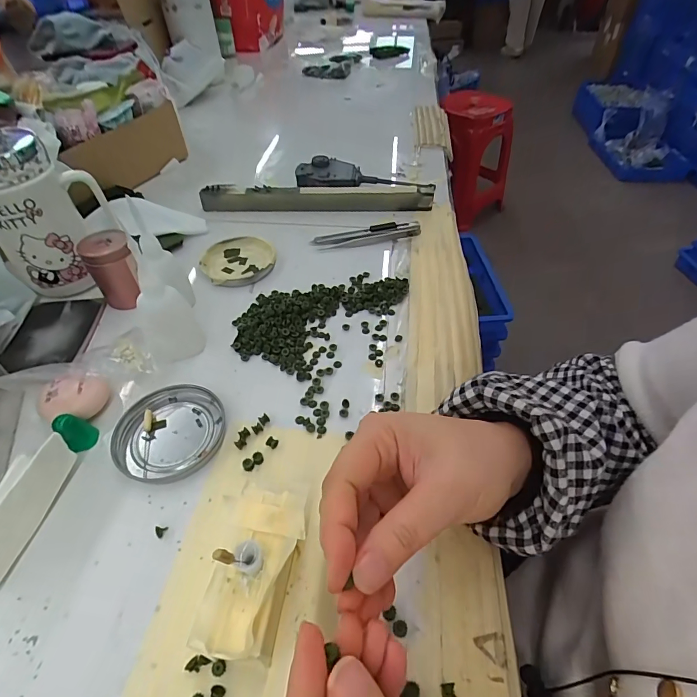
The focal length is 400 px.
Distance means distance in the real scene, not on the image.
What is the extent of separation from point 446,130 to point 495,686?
766 millimetres

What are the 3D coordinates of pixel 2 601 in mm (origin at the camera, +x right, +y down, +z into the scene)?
(-201, 147, 233)

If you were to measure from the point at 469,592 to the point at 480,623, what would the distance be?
0.050 feet

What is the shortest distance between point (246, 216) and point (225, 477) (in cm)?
35.3

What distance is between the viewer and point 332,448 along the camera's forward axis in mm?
294

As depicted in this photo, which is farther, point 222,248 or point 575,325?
point 575,325

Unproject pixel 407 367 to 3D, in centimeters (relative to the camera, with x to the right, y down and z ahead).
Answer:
(5.1, 1.7, 34.5)

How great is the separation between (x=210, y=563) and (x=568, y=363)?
0.324 meters

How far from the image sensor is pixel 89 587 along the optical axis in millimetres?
236

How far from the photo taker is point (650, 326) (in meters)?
1.618

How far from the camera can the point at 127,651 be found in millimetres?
217

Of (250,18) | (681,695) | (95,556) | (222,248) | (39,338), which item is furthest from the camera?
(250,18)

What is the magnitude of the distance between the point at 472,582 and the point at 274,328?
0.813 feet

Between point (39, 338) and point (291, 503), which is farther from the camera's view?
point (39, 338)

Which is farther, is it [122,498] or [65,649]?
[122,498]

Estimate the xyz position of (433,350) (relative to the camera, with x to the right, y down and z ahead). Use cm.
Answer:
(7.4, 0.2, 34.9)

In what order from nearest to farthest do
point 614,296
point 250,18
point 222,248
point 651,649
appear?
1. point 651,649
2. point 222,248
3. point 250,18
4. point 614,296

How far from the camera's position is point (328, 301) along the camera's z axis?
39.6cm

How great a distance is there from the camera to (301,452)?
11.53 inches

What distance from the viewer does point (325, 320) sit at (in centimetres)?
38.5

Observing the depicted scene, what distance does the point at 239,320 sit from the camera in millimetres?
384

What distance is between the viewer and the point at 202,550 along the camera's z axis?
25.0 centimetres
